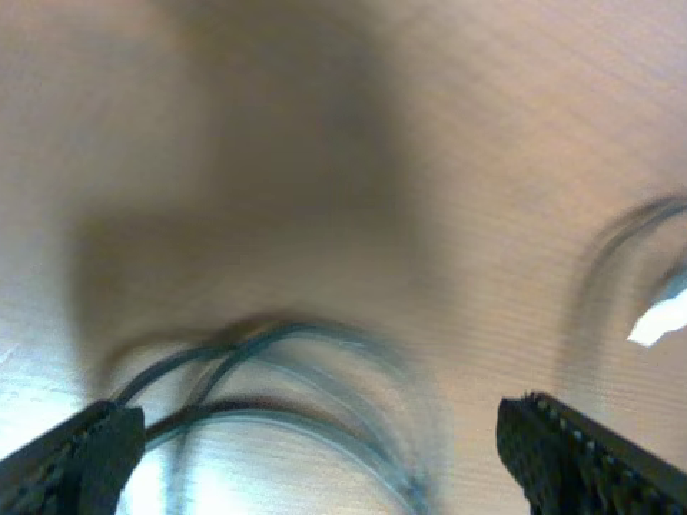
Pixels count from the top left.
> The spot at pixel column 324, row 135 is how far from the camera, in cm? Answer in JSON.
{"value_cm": 17.6}
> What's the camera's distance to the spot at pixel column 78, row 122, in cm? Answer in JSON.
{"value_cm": 14.3}
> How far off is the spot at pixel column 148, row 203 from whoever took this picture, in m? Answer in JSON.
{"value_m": 0.151}
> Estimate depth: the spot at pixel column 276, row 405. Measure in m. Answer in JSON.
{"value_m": 0.166}
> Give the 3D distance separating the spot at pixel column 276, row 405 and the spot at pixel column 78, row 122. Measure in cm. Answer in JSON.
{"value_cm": 11.6}
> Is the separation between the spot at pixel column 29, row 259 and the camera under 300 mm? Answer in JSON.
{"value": true}
